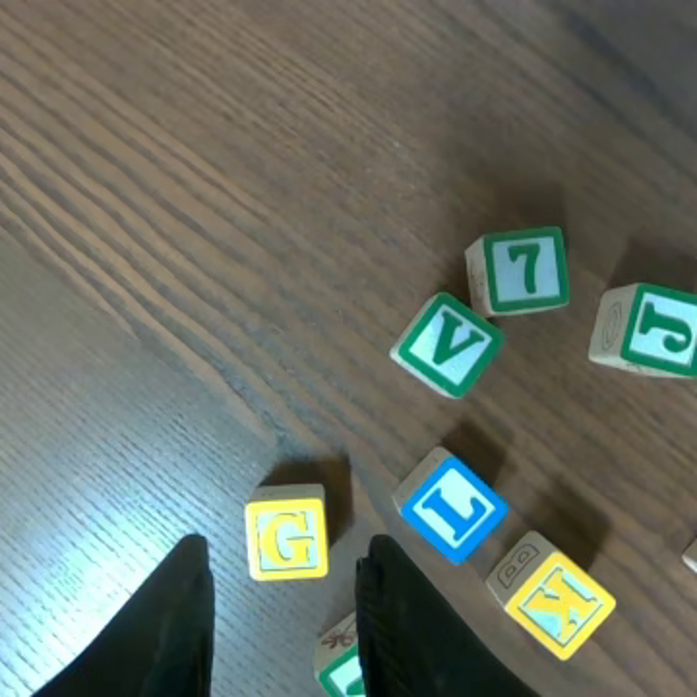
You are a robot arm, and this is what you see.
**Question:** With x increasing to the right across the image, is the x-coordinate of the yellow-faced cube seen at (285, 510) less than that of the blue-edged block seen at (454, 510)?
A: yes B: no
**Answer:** A

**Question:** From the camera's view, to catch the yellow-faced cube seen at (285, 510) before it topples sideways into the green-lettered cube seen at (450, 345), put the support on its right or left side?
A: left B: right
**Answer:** B

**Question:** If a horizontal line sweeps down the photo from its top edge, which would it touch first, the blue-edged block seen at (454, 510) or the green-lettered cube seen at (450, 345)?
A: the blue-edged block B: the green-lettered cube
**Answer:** B

